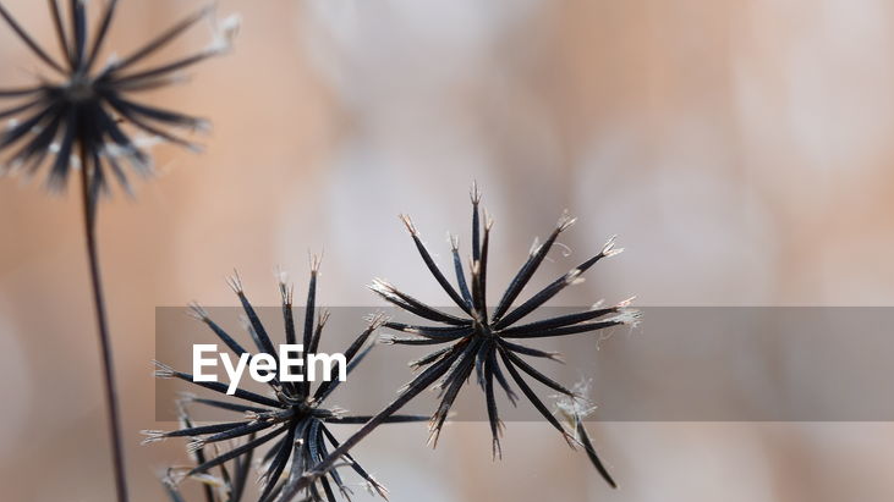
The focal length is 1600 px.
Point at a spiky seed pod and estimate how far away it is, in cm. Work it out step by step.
Position in the image: (86, 88)
Opposite edges: (0, 172), (207, 7)
Size in pixels = sqrt((207 - 0)^2 + (172 - 7)^2) = 265 px
True size ≈ 2.5 cm
Depth = focal length * true size / size in pixels = 1600 * 2.5 / 265 = 15.1 cm
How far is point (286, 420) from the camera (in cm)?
16.1
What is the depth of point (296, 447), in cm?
16.0
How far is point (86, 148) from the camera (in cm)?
15.0
